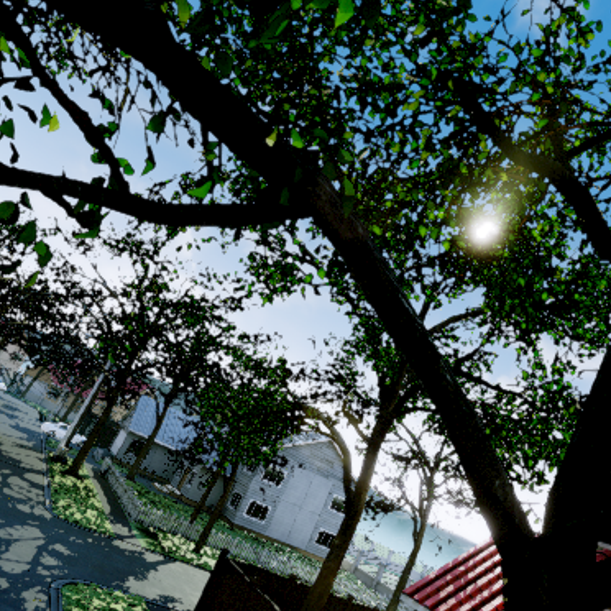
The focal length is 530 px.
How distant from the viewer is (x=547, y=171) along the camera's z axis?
20.6ft

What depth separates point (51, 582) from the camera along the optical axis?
15.5 meters

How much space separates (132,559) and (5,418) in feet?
110

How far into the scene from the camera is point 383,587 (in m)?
39.5

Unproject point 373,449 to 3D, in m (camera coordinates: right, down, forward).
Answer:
(2.51, 5.22, 18.52)

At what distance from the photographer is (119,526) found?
1022 inches

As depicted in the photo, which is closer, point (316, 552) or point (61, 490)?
point (61, 490)

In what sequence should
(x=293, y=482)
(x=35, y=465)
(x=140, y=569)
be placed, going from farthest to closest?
(x=293, y=482), (x=35, y=465), (x=140, y=569)

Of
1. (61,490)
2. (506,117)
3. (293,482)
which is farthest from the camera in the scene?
(293,482)

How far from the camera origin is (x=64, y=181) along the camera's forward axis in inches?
100

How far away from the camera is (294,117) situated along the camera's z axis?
865 cm

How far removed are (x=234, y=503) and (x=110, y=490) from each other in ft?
36.1

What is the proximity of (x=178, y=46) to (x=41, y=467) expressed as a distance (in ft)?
117

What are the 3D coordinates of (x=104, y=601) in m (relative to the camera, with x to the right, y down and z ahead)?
(-5.93, 8.87, 15.68)

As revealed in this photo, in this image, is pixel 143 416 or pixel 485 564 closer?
pixel 485 564

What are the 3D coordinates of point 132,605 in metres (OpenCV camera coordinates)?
(-5.34, 9.39, 16.35)

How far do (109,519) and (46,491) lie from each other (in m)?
3.46

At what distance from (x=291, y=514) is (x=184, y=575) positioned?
844 inches

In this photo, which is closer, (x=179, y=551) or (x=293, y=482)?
(x=179, y=551)

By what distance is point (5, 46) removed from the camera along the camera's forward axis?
3.38 meters

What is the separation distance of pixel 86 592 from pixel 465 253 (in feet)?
51.8

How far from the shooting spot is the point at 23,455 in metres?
34.0

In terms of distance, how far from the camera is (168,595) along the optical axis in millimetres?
18828
